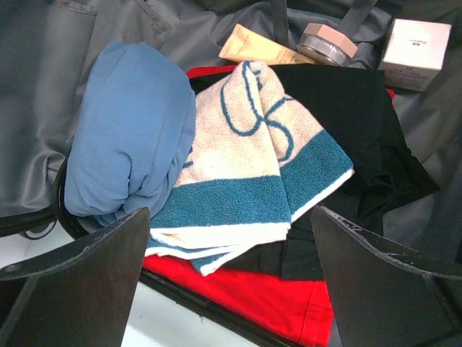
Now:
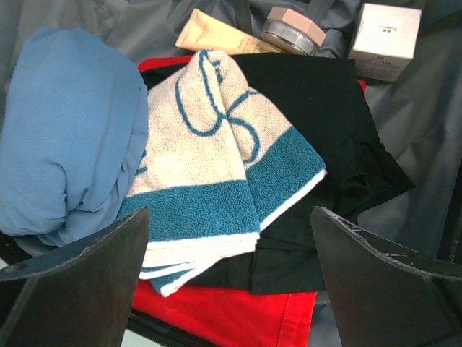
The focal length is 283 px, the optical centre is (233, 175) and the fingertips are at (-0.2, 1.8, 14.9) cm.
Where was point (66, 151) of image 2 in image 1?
[132, 143]
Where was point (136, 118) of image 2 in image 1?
[186, 118]
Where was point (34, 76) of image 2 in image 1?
[106, 82]
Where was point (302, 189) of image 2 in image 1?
[331, 186]
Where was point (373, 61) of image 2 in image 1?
[402, 72]
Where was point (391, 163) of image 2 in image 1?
[417, 167]
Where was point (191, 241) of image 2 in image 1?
[230, 227]
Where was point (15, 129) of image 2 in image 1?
[91, 124]
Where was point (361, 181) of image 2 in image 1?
[386, 180]
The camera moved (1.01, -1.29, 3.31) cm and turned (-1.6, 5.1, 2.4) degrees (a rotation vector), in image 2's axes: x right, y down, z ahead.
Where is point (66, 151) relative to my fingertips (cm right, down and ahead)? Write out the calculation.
In image 1: (132, 143)
Lens distortion: small
Without the rotation = (132, 143) rotated by (1.6, -5.1, -2.4) degrees = (101, 139)
Shift in x = 101 − 66 = 35 px
Pixels from centre = 101 − 233 = -132 px
Depth = (focal length × move right − pixels from centre × move ahead) / shift = (283 × 1.01 − (-132) × 3.31) / 35 = (285.83 − (-436.92)) / 35 = 722.75 / 35 = 20.6 cm
Right of the camera = (x − centre x) × depth / focal length = (66 − 233) × 20.6 / 283 = -12.2 cm
Down from the camera = (y − centre y) × depth / focal length = (151 − 175) × 20.6 / 283 = -1.7 cm
From the fingertips = (right, down, depth) − fingertips = (-12.2, -1.7, 20.6) − (-0.2, 1.8, 14.9) = (-12.0, -3.5, 5.7) cm
Is that point where the fingertips would close? no
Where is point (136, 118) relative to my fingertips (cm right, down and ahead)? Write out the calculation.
In image 1: (186, 118)
Lens distortion: small
Without the rotation = (186, 118) rotated by (1.6, -5.1, -2.4) degrees = (157, 111)
Shift in x = 157 − 136 = 21 px
Pixels from centre = 157 − 233 = -76 px
Depth = (focal length × move right − pixels from centre × move ahead) / shift = (283 × 1.01 − (-76) × 3.31) / 21 = (285.83 − (-251.56)) / 21 = 537.39 / 21 = 25.6 cm
Right of the camera = (x − centre x) × depth / focal length = (136 − 233) × 25.6 / 283 = -8.8 cm
Down from the camera = (y − centre y) × depth / focal length = (118 − 175) × 25.6 / 283 = -5.2 cm
From the fingertips = (right, down, depth) − fingertips = (-8.8, -5.2, 25.6) − (-0.2, 1.8, 14.9) = (-8.6, -7.0, 10.7) cm
Is that point where the fingertips would close? no
